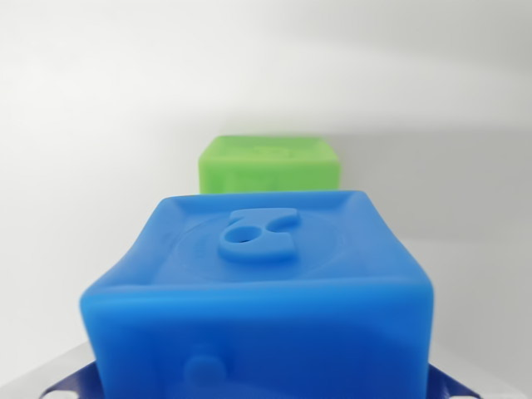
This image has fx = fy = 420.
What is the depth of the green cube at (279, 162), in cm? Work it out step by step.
True size ≈ 5.3 cm
Endpoints: (199, 165), (338, 161)
Apparent size = √((338 − 199)² + (165 − 161)²) = 139 px
Distance = focal length × true size ÷ apparent size = 420 × 5.3 ÷ 139 = 16.0 cm
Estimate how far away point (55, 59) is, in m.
0.199
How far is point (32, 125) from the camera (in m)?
0.207
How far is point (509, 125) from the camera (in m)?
0.207
